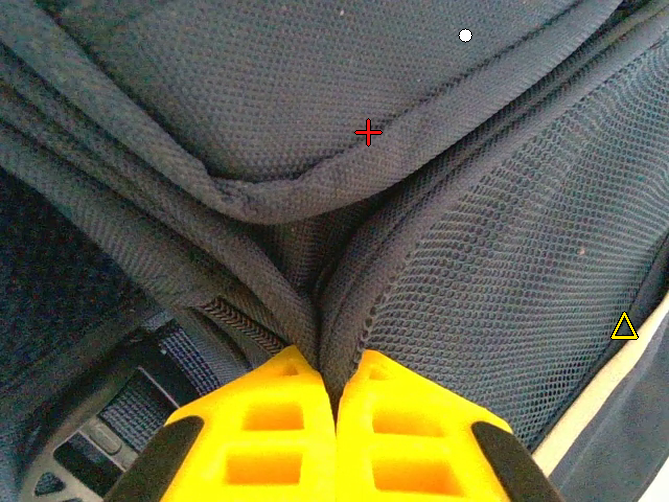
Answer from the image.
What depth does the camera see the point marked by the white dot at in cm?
~8.8 centimeters

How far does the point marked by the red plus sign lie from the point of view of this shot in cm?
~8.2 centimeters

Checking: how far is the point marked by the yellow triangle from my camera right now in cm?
~15.1 centimeters

